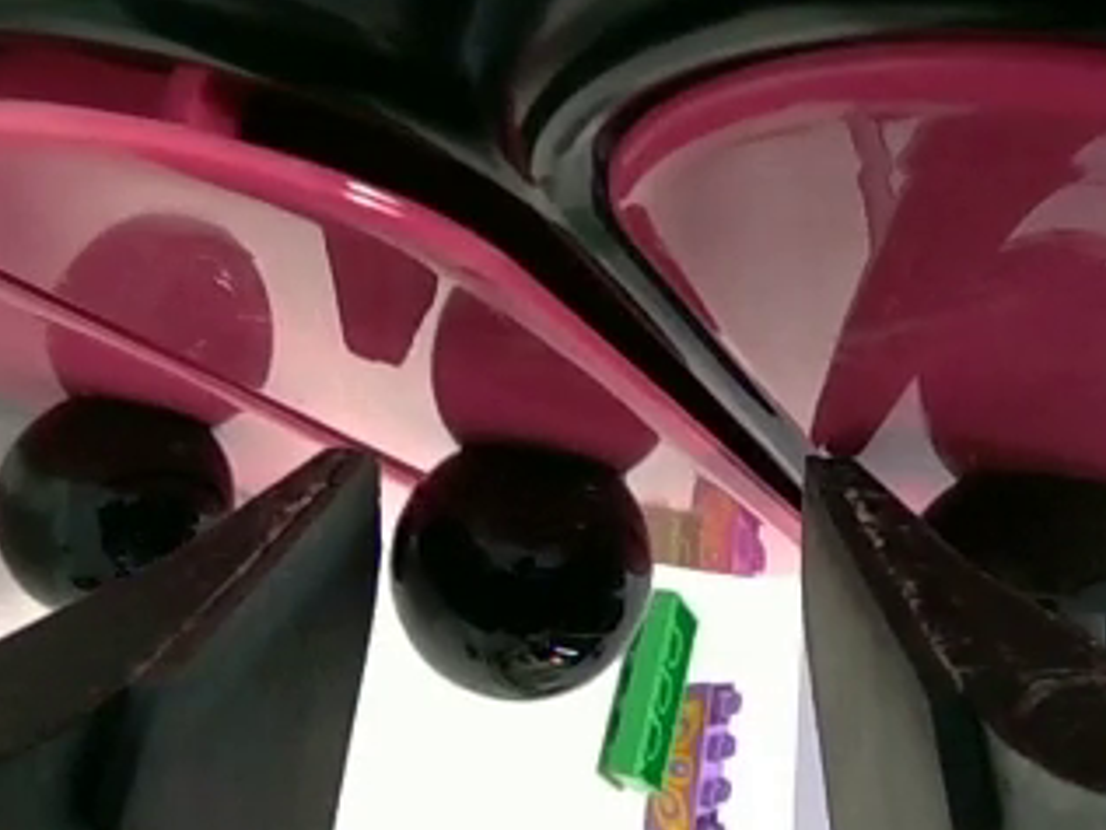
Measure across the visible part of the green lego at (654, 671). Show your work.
Real size ≈ 6.4 cm
Edge pixels: (628, 785), (673, 594)
Apparent size = √((673 − 628)² + (785 − 594)²) = 196 px
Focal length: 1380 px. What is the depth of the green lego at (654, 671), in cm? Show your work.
Distance from the camera = focal length × real size ÷ apparent size = 1380 × 6.4 ÷ 196 = 45.1 cm
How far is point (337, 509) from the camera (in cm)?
12.7
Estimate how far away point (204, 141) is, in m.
0.086
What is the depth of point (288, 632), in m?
0.110
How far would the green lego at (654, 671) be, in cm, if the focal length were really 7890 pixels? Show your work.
Distance from the camera = focal length × real size ÷ apparent size = 7890 × 6.4 ÷ 196 = 257.6 cm
